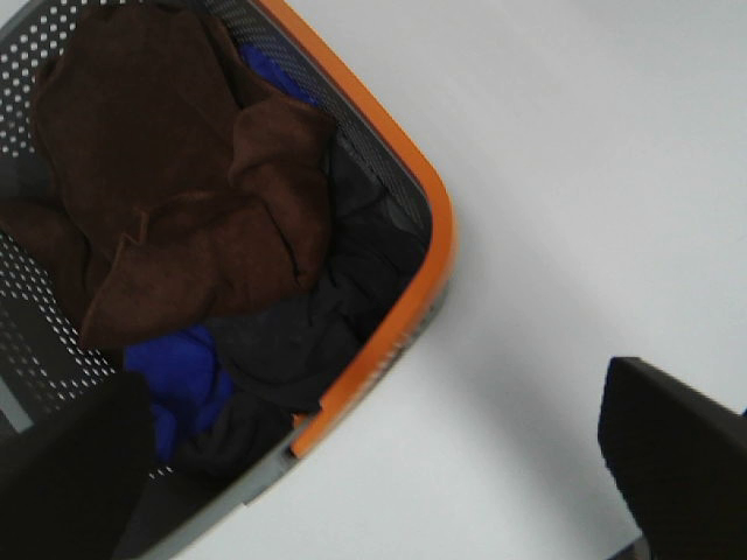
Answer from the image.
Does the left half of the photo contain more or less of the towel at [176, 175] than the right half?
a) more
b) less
a) more
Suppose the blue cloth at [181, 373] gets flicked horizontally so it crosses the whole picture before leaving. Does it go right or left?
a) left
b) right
b) right
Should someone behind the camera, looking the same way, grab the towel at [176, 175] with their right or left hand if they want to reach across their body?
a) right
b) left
a) right
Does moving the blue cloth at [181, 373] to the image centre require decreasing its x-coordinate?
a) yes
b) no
b) no
